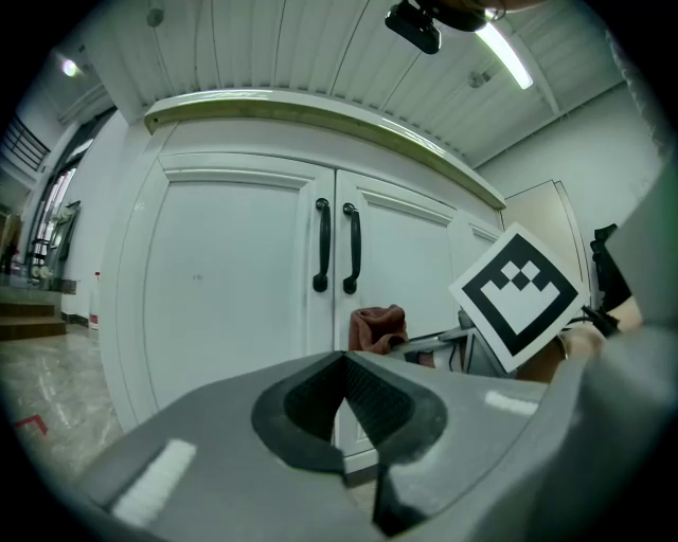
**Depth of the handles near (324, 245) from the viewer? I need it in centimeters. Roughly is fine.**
About 17 cm.

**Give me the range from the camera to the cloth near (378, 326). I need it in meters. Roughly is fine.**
About 0.17 m.

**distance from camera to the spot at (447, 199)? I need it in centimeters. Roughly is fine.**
About 30 cm.

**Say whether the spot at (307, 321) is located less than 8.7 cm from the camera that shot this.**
No.

